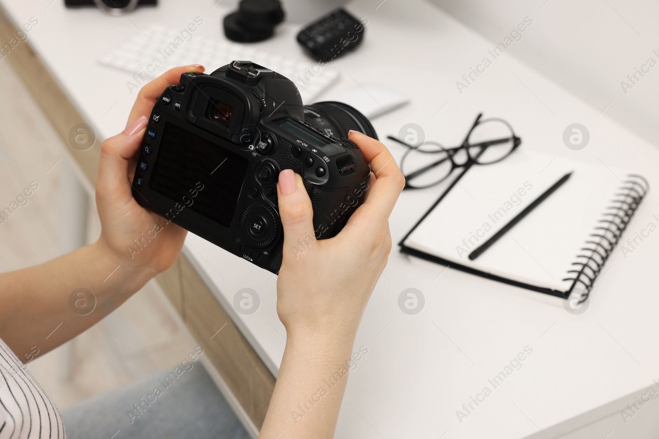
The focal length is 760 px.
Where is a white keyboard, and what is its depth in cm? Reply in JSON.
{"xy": [210, 58], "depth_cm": 77.2}
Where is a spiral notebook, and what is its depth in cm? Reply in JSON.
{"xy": [542, 233], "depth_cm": 60.9}
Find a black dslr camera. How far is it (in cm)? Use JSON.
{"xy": [247, 160], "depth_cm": 50.5}
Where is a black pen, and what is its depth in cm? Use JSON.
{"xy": [517, 218], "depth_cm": 61.5}
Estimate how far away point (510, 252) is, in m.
0.596
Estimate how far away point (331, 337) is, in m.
0.489
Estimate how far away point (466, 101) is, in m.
0.749
